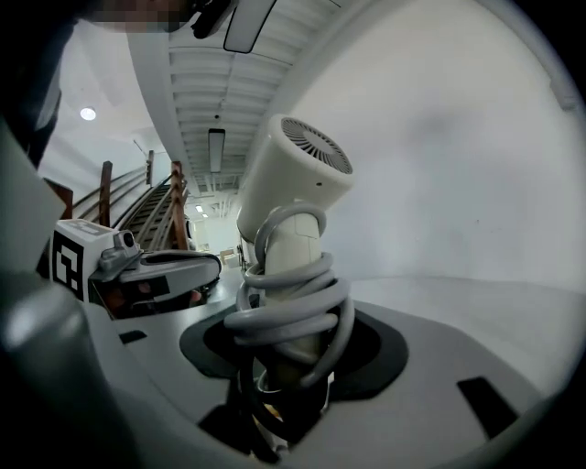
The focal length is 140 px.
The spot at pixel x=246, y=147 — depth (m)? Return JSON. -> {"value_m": 2.20}
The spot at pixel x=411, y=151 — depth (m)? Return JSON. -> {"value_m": 0.41}
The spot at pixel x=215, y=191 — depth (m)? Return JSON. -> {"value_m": 3.39}
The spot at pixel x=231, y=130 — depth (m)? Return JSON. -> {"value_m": 1.67}
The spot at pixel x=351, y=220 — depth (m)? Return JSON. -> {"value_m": 0.74}
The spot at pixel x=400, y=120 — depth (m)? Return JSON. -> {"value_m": 0.40}
